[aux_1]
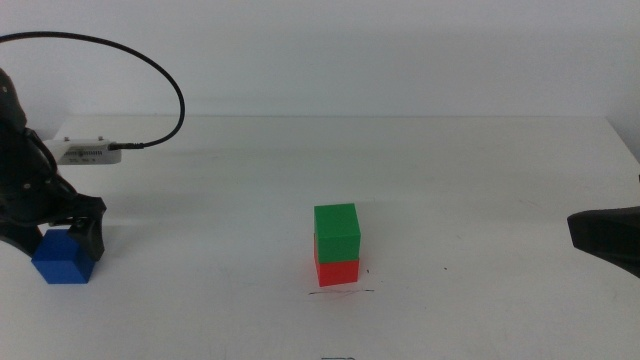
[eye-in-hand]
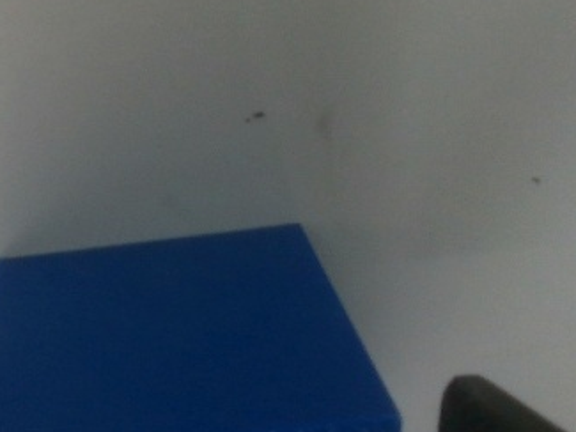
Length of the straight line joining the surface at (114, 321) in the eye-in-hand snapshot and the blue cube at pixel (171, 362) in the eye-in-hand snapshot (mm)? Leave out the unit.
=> 14
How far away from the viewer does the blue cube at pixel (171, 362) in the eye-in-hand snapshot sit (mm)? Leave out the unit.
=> 100
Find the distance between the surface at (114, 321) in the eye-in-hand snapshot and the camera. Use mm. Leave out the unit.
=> 109
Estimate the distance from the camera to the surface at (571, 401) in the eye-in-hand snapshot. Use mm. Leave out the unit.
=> 161
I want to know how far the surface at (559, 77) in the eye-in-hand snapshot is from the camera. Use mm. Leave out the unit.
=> 136
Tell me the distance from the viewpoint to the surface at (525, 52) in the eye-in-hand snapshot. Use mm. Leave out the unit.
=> 133
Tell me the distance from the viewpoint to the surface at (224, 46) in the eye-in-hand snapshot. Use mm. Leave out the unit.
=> 123
